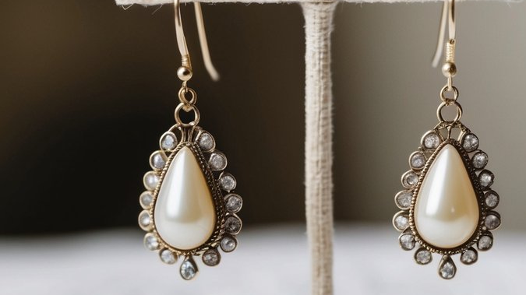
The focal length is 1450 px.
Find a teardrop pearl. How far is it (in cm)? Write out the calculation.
Pixel: (446, 202)
Edge pixels: (445, 248), (449, 145)
Apparent size = sqrt((449 - 445)^2 + (248 - 145)^2) = 103 px
Real size ≈ 1.6 cm
Depth = focal length * real size / apparent size = 1450 * 1.6 / 103 = 22.5 cm
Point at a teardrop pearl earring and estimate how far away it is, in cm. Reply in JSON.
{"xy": [446, 177], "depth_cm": 21.8}
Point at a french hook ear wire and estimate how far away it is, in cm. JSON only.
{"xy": [181, 37], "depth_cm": 22.0}
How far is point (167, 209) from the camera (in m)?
0.218
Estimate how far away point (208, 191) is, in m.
0.219
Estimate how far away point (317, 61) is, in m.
0.229
